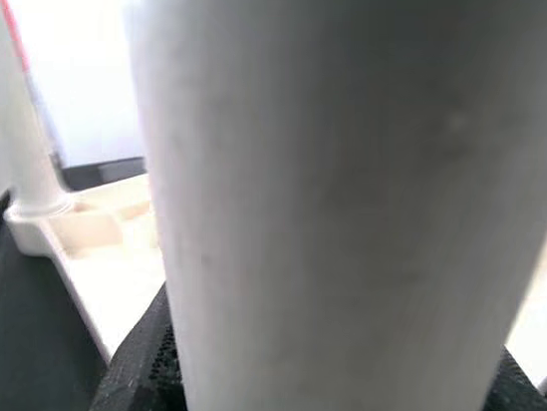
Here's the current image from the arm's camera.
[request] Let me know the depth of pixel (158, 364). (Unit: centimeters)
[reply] ~6.3 centimeters.
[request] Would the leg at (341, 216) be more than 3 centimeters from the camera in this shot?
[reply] Yes.
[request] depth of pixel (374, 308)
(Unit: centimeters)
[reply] ~5.0 centimeters.
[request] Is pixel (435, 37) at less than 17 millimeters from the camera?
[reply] No.
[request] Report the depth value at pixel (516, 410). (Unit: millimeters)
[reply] ~63 millimeters.
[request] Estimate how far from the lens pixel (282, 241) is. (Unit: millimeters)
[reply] ~47 millimeters.
